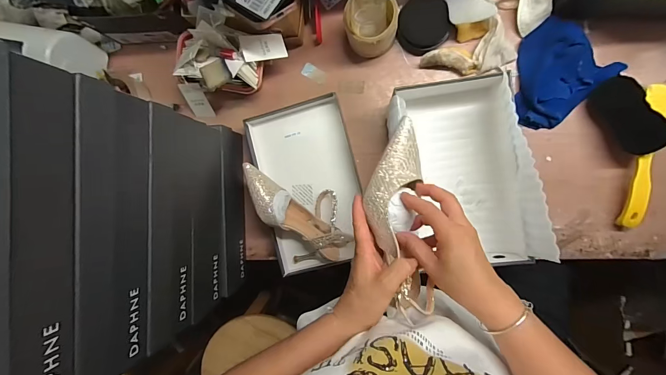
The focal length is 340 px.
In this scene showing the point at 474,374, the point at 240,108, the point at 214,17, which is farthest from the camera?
the point at 240,108

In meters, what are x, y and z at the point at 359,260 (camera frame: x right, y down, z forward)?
(0.030, 0.083, 0.385)

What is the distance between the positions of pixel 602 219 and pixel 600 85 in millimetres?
224

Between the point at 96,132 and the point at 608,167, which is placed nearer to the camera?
the point at 96,132

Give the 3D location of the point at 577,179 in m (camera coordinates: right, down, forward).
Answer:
(0.422, -0.014, 0.582)

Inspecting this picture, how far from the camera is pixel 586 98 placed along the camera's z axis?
1.874 ft

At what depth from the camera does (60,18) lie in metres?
0.701

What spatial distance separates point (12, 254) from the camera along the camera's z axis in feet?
0.783

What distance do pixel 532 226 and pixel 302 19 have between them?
519mm

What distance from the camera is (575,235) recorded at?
22.62 inches

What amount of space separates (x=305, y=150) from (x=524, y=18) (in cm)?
44.0

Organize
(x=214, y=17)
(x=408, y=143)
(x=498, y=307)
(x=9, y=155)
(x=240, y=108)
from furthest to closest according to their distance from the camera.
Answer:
(x=240, y=108)
(x=214, y=17)
(x=408, y=143)
(x=498, y=307)
(x=9, y=155)

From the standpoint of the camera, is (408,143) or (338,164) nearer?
(408,143)

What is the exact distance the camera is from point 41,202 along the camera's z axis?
0.262m

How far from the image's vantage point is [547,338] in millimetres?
337

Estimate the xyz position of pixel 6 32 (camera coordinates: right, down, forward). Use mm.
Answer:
(-559, -266, 571)

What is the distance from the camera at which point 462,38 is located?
1.960 ft

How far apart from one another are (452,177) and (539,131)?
17.0cm

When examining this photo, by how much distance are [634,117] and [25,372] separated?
0.801 meters

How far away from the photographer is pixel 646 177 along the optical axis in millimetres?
527

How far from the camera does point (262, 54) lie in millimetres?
573

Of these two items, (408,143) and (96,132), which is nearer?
(96,132)

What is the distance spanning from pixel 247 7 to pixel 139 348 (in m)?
0.448
